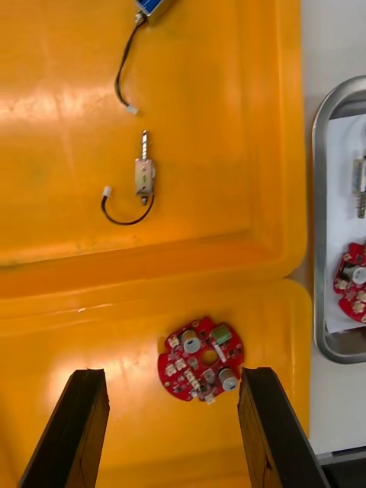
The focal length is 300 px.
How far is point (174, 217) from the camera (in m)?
0.272
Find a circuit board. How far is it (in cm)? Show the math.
Location: (203, 360)
Edge pixels: (163, 385), (240, 339)
Span in the image = sqrt((240 - 163)^2 + (385 - 339)^2) = 90 px
True span ≈ 9.1 cm
Distance from the camera = focal length * true span / span in the image = 300 * 9.1 / 90 = 30.3 cm
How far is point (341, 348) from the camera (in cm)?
29.4
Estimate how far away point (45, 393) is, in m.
0.317
